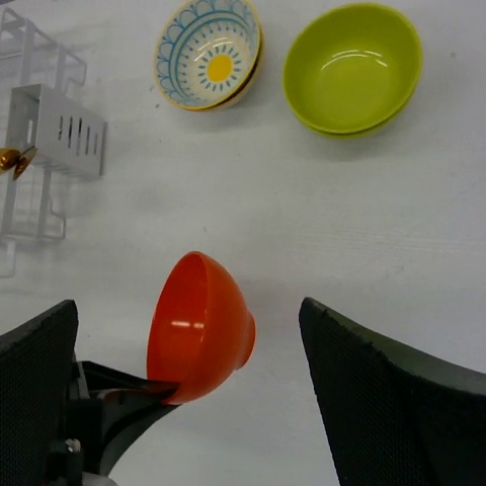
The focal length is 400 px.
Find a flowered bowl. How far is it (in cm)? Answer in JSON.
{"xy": [210, 43], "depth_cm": 45.2}
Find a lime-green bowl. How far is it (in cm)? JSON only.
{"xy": [351, 70], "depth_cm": 37.9}
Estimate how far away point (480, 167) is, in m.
0.359
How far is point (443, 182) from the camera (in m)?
0.370
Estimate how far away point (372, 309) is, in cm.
38.7
